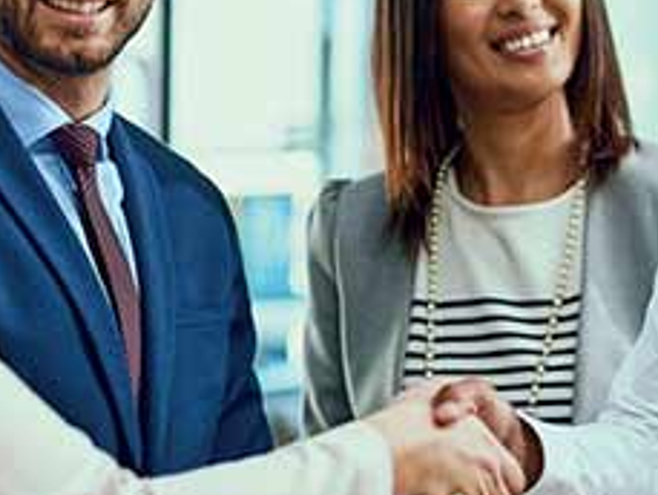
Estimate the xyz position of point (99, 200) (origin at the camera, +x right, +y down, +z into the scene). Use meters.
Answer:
(-0.23, -0.05, 2.46)

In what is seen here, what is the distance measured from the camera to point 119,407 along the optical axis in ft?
7.68

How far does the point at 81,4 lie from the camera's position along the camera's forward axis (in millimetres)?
2444

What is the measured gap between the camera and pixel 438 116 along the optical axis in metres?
2.86

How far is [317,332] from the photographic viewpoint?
2867 millimetres

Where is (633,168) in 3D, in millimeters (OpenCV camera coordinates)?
(348, -90, 2813)

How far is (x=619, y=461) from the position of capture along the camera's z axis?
94.4 inches

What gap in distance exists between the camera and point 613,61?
2876 millimetres

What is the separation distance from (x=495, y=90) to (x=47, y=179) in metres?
0.61

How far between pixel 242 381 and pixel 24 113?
0.36 m

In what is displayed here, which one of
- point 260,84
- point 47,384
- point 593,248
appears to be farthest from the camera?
point 260,84

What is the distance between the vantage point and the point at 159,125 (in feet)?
23.9

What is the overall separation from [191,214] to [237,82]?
14.8ft

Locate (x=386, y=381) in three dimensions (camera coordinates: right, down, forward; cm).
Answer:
(6, 15, 273)

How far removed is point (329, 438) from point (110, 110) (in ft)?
2.57

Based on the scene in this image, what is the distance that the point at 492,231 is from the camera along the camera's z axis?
9.09ft

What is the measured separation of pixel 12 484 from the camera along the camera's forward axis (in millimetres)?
1636

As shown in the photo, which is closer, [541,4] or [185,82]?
[541,4]

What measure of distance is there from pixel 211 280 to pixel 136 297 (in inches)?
4.5

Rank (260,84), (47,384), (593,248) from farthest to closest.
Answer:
1. (260,84)
2. (593,248)
3. (47,384)

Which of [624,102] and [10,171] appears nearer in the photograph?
[10,171]

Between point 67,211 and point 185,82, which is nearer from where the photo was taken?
point 67,211

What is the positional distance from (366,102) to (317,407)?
12.2ft
